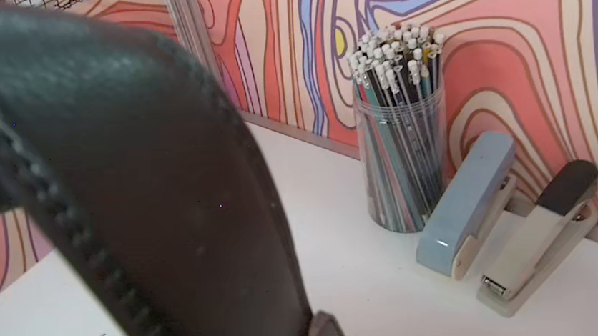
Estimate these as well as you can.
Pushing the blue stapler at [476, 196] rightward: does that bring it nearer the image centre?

no

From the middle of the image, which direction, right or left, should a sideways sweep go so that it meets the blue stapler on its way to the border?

right

